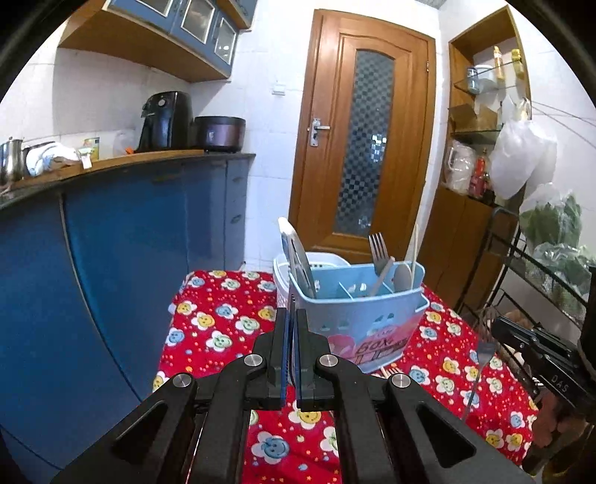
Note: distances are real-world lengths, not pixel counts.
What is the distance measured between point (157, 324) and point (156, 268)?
191 mm

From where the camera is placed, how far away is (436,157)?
48.00 inches

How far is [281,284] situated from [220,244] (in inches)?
36.15

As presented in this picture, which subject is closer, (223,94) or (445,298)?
(445,298)

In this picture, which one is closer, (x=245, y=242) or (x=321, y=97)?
(x=321, y=97)

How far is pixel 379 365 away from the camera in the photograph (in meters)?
0.293

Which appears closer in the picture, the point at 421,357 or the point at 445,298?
the point at 421,357

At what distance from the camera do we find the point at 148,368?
22.87 inches

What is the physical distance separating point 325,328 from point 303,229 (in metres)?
1.333

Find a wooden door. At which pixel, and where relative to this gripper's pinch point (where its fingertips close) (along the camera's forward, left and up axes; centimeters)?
[365,149], offset (116.0, -45.4, 70.0)

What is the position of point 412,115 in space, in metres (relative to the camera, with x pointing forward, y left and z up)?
(1.149, -0.774, 0.907)

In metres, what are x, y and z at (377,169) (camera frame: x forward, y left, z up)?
(1.336, -0.536, 0.552)

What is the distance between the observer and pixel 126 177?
16.12 inches

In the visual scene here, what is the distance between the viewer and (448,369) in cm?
28.2

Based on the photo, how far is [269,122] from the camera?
50.49 inches

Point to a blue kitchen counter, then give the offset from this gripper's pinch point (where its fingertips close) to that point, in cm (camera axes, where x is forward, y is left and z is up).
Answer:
[111,242], offset (27.2, 41.4, 6.5)

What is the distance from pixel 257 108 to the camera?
4.089ft

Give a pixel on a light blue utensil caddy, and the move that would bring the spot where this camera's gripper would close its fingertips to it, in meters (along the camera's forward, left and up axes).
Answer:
(357, 323), offset (0.095, -0.066, -0.036)

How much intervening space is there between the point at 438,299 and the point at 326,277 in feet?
1.284

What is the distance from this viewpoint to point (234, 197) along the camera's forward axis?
1.250 metres

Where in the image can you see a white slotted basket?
(320,260)
